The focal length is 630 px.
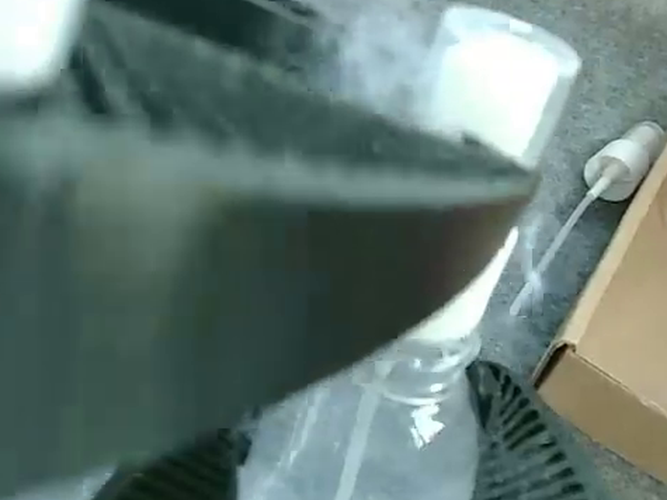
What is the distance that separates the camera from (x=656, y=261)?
25.9 centimetres

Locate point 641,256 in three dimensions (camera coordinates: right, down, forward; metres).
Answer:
(0.131, 0.003, 0.261)

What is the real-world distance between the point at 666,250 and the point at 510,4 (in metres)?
0.190

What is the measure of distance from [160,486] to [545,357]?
0.148 meters

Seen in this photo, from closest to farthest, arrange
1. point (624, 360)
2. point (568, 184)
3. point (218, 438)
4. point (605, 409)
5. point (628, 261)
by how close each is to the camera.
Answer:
point (218, 438)
point (605, 409)
point (624, 360)
point (628, 261)
point (568, 184)

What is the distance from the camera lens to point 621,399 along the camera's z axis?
0.613ft

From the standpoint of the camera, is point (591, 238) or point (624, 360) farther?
point (591, 238)

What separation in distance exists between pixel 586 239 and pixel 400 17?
0.576 ft

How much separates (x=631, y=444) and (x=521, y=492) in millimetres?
136

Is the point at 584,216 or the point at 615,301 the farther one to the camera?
the point at 584,216

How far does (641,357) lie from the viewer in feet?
0.763

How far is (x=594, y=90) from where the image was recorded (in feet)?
1.080

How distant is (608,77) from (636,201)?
0.448 feet

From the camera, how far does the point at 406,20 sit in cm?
36.2

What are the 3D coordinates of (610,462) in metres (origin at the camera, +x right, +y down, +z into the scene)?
(0.095, 0.074, 0.212)

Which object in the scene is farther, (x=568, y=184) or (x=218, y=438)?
(x=568, y=184)

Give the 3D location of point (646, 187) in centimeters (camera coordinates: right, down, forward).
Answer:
(12.0, -2.4, 23.4)

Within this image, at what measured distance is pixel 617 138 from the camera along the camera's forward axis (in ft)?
1.009

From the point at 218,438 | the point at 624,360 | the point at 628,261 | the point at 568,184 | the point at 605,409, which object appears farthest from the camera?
the point at 568,184

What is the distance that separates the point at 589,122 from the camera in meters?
0.314

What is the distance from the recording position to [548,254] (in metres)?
0.264

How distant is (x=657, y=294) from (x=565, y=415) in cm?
7.5

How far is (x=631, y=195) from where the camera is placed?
0.917ft
